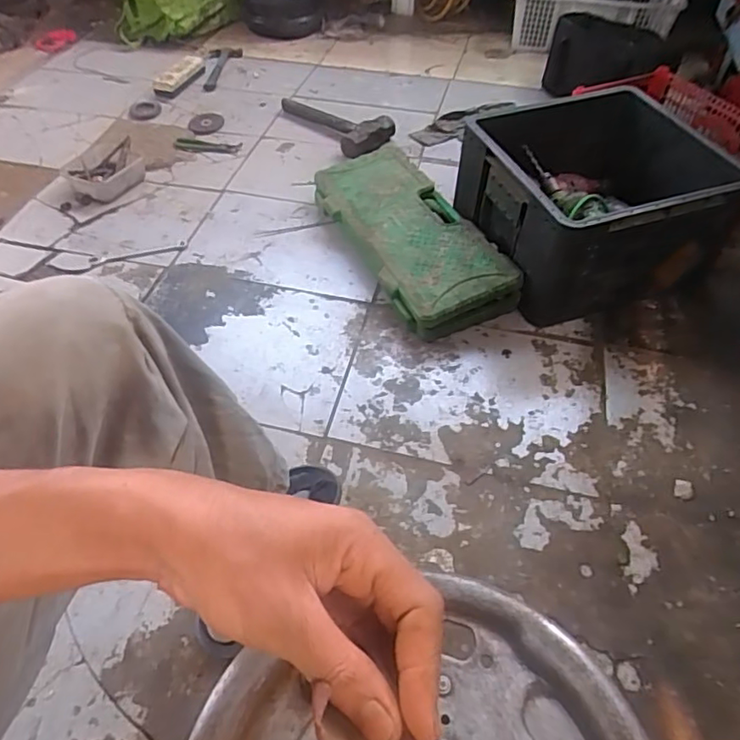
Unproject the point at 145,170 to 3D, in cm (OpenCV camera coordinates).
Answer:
(-51.6, -46.0, 129.9)

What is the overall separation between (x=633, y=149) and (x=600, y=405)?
20.27 inches

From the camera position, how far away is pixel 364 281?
3.500 ft

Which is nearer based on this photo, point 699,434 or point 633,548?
point 633,548

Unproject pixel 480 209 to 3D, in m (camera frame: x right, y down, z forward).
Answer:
(0.205, -0.299, 1.075)

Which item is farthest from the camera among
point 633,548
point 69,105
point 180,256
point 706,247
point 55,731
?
point 69,105

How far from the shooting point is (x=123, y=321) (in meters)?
0.35

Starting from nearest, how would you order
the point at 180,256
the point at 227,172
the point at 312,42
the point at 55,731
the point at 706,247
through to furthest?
the point at 55,731 → the point at 706,247 → the point at 180,256 → the point at 227,172 → the point at 312,42

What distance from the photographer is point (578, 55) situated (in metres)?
1.45

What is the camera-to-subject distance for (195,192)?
4.244 feet

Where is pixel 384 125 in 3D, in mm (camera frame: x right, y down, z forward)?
(33, -586, 1369)

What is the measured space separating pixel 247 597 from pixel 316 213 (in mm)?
1078

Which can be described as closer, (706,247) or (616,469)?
(616,469)

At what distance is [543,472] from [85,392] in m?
0.66

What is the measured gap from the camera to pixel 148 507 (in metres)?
0.23

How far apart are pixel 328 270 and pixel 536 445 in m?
0.51

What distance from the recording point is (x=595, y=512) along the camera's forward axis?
0.79 m

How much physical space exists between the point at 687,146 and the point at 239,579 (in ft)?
3.74

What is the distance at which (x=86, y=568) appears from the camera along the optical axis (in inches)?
9.23

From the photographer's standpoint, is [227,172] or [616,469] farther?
[227,172]

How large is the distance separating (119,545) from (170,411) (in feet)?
0.48

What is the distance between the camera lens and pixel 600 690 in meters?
0.39

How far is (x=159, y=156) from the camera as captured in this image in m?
1.38
